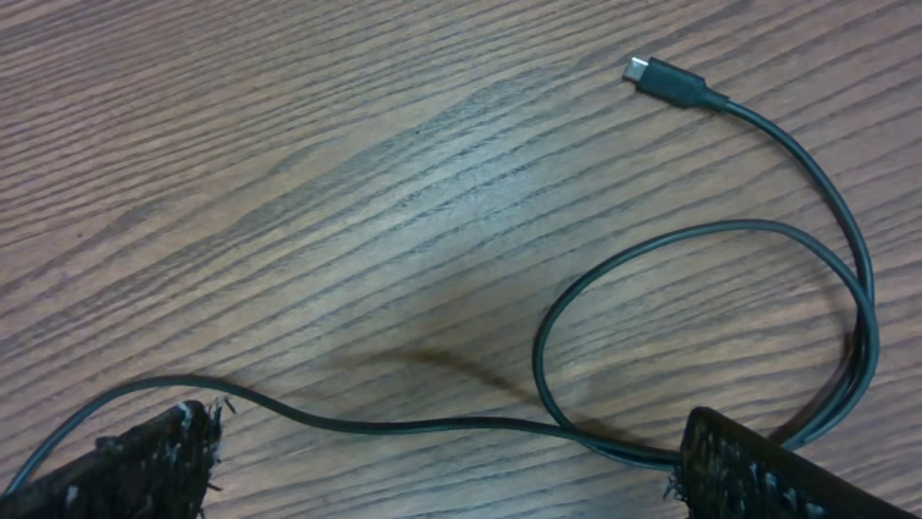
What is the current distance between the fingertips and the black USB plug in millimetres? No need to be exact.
161
